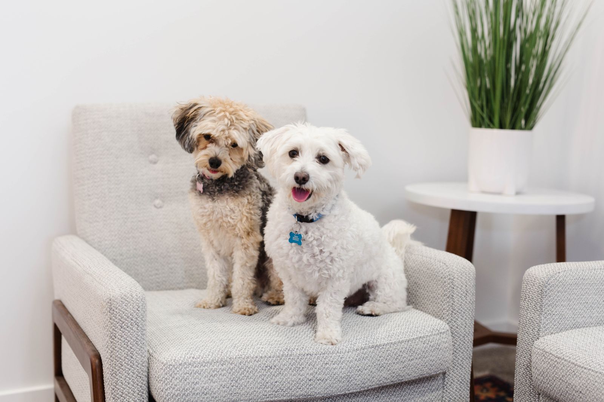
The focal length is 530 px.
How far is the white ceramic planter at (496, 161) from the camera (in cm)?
203.5
